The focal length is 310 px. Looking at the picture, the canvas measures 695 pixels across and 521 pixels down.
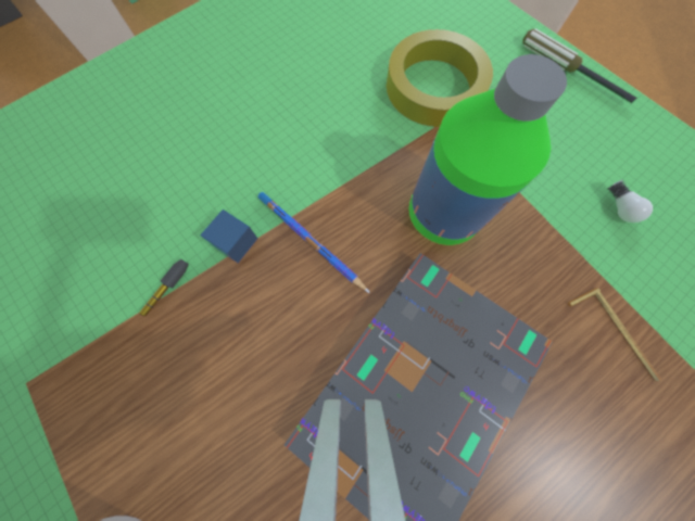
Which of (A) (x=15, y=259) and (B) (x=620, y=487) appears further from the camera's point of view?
(A) (x=15, y=259)

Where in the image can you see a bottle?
(487, 152)

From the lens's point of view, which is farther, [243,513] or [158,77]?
[158,77]

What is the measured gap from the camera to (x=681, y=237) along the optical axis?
28.8 centimetres

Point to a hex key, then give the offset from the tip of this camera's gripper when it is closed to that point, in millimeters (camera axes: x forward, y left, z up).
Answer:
(620, 327), offset (133, -225, 4)

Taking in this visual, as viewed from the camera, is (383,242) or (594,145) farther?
(594,145)

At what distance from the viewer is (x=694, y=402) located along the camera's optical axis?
24.6 centimetres

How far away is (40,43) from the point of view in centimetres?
123.7

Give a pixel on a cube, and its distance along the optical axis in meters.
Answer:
(229,236), 0.254 meters

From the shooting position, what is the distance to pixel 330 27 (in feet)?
1.196

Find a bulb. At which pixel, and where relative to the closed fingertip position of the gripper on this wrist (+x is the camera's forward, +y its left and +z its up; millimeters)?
(630, 203), offset (151, -250, 110)

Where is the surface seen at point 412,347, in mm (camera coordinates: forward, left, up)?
(239, -49, -67)

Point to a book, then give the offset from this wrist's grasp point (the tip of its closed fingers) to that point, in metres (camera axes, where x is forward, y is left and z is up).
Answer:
(429, 392), offset (0.103, -0.058, -0.038)

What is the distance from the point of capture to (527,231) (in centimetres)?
28.8

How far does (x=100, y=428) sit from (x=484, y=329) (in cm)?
30.5

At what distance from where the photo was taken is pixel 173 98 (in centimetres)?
33.3

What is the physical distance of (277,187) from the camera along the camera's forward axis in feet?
0.988

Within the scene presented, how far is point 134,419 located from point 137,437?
1.4cm

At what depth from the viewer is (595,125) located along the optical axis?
0.325m

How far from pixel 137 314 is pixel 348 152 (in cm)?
24.1

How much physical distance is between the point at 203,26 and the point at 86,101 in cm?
15.5

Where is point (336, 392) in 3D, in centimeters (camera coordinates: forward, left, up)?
(22.9, 0.8, -9.7)

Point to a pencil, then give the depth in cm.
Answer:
[312, 240], 27.7 cm
